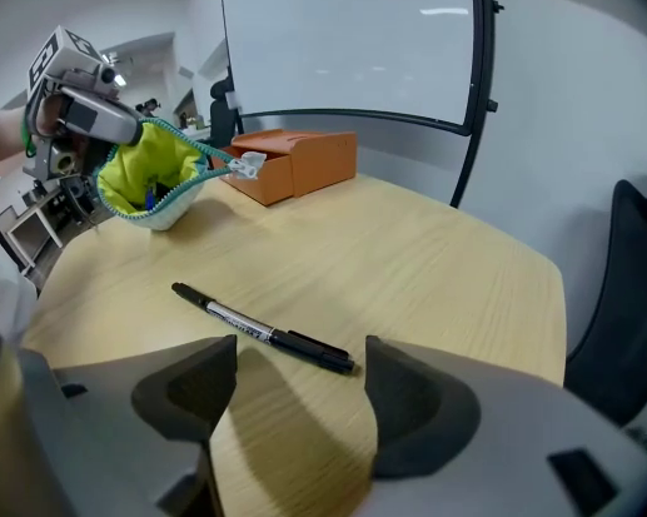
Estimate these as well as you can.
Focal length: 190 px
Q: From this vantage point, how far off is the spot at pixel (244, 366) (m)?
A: approx. 0.098 meters
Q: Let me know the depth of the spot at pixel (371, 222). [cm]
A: approx. 21.5 centimeters
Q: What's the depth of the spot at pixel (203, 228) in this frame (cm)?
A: approx. 20.7 centimeters
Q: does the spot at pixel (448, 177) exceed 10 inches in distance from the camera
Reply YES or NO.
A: YES
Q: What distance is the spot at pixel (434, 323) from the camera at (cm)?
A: approx. 12.1 centimeters
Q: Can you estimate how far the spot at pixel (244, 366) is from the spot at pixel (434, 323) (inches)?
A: approx. 5.0 inches
